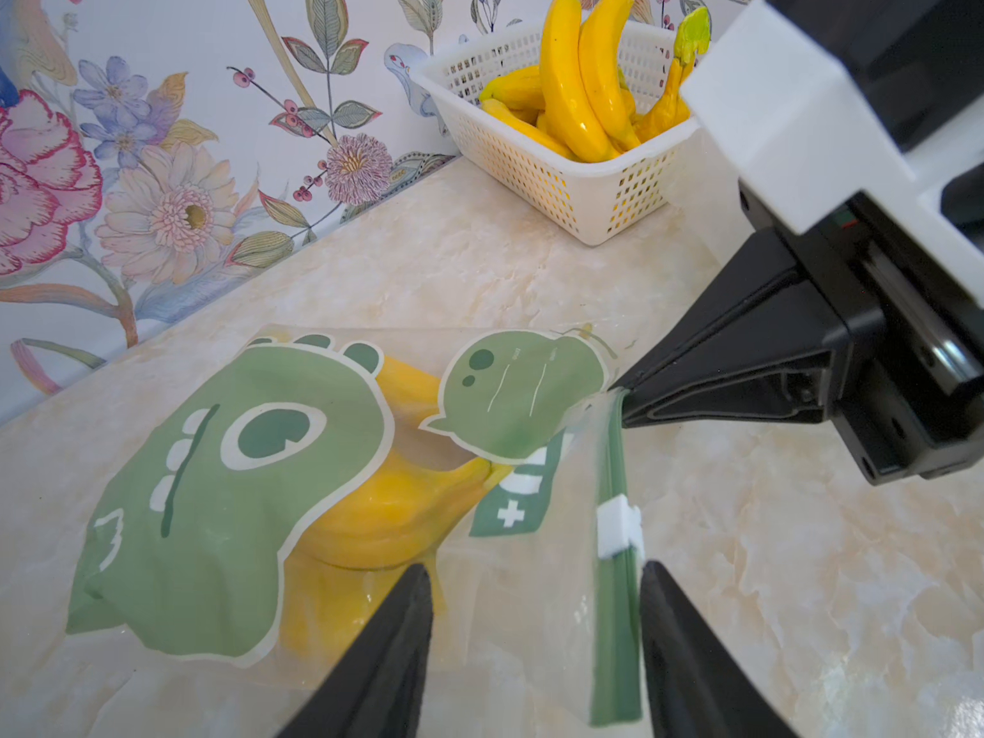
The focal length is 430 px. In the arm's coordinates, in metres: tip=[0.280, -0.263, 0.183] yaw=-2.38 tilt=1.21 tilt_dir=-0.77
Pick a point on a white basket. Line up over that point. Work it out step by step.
White basket: pixel (591, 196)
Where the gripper would land: (571, 685)
Offset right in the image ≈ 0.039 m
Offset up in the image ≈ 0.309 m
Image right, in the arm's axes = (cos(yaw), sin(yaw)) = (cos(-2.38), sin(-2.38)) = (-0.724, -0.690)
Image up, in the arm's axes = (-sin(yaw), cos(yaw)) = (0.690, -0.724)
Move = offset right × image right + offset up × image up = 0.039 × (-0.724, -0.690) + 0.309 × (0.690, -0.724) = (0.185, -0.251) m
Target = tip + move = (0.280, -0.263) + (0.185, -0.251) = (0.465, -0.514) m
Distance to move = √(0.185² + (-0.251)²) = 0.312 m
Already lined up (within 0.02 m)? 0.312 ≥ 0.02, so no
